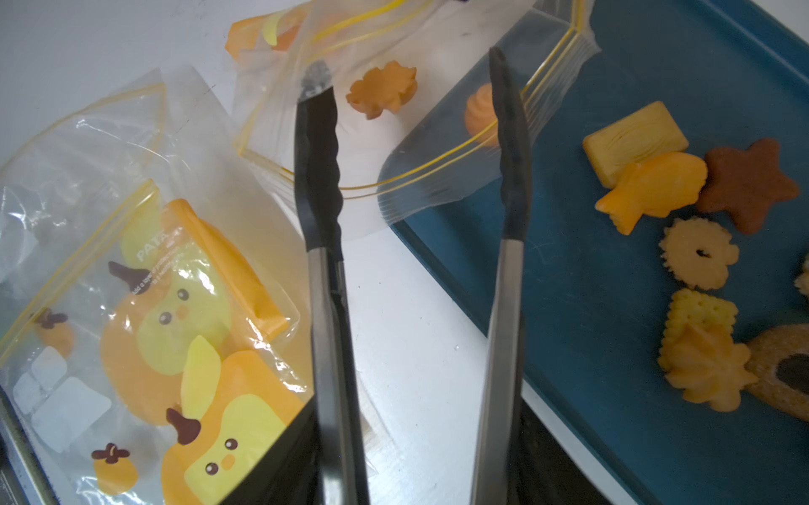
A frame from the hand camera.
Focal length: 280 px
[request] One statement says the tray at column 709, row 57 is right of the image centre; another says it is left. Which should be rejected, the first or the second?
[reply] the second
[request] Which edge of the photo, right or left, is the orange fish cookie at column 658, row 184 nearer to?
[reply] right
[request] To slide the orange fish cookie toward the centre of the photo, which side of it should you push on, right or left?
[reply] right
